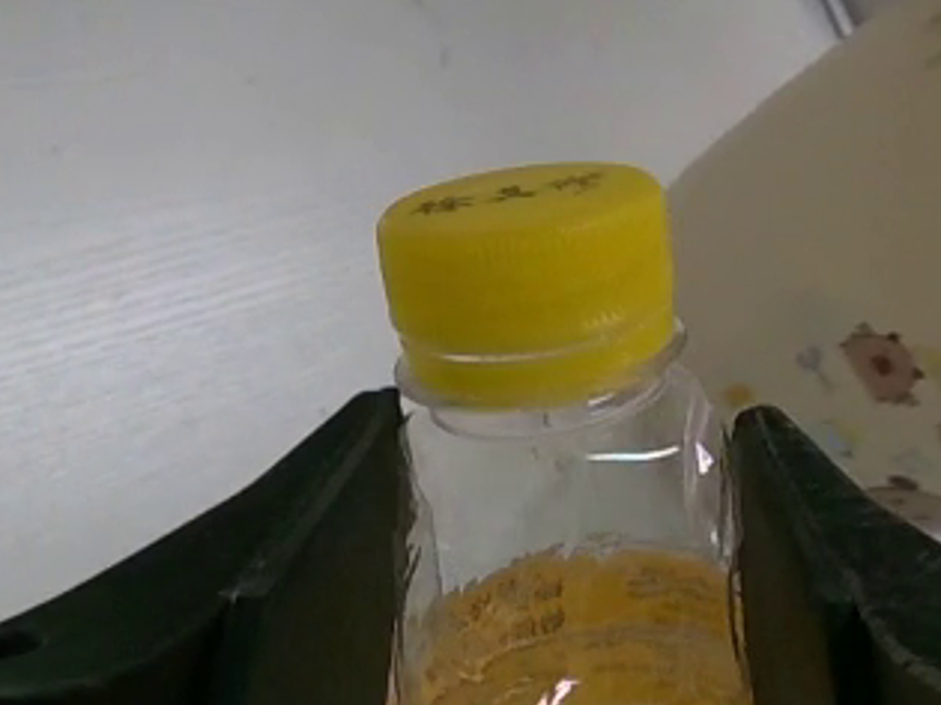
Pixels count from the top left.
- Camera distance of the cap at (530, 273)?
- Its depth is about 12.6 cm.
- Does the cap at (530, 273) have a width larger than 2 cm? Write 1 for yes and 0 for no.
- 1
